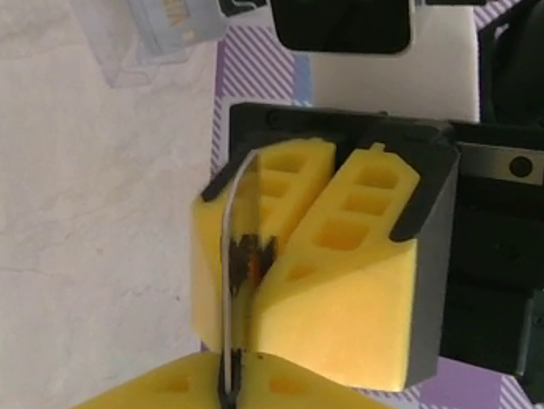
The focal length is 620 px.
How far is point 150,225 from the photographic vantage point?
21.52 inches

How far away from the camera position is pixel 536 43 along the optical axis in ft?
0.74

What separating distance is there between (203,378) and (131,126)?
0.43 metres

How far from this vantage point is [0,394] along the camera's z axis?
13.93 inches

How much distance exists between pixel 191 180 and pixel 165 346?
169 mm

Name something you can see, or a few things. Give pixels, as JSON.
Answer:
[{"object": "card", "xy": [231, 279]}]

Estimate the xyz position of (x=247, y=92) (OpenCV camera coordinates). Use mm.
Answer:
(-31, -140, 762)

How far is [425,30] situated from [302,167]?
0.06m

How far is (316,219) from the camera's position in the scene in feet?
0.45

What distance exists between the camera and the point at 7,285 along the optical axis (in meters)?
0.35

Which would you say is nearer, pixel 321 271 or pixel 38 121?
pixel 321 271

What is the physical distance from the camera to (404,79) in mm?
185

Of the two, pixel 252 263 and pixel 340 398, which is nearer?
pixel 340 398

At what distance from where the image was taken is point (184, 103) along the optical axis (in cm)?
60.2

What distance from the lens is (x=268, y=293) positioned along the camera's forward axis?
4.71 inches

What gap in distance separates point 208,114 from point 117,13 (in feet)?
0.83

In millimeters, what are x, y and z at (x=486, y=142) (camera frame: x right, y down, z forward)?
(59, -18, 175)
